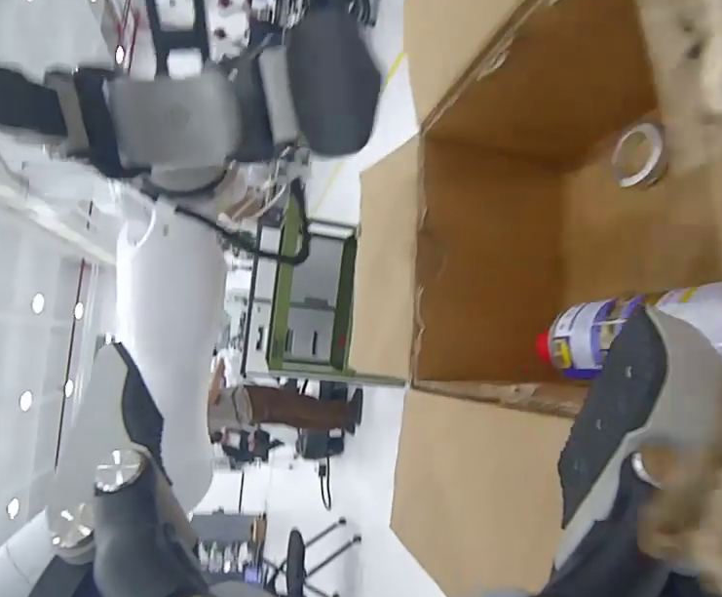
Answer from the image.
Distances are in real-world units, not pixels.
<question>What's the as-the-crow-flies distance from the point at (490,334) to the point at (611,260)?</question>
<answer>about 0.124 metres</answer>
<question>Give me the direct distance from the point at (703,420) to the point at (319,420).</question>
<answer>about 3.198 metres</answer>
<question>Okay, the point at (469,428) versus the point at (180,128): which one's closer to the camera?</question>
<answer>the point at (180,128)</answer>
